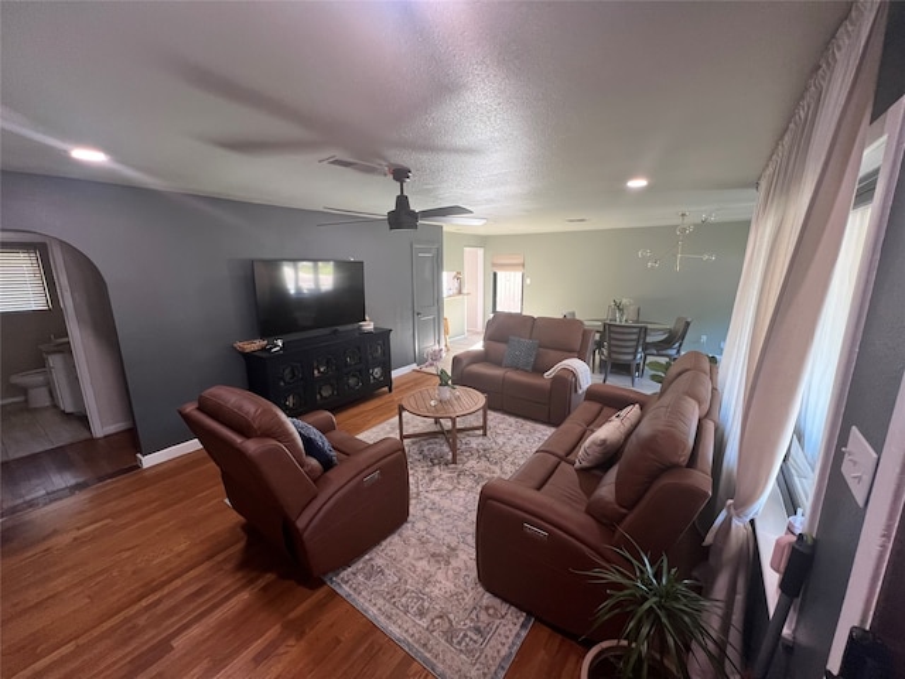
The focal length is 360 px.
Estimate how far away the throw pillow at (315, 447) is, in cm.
199.2
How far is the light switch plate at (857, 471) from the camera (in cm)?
74.7
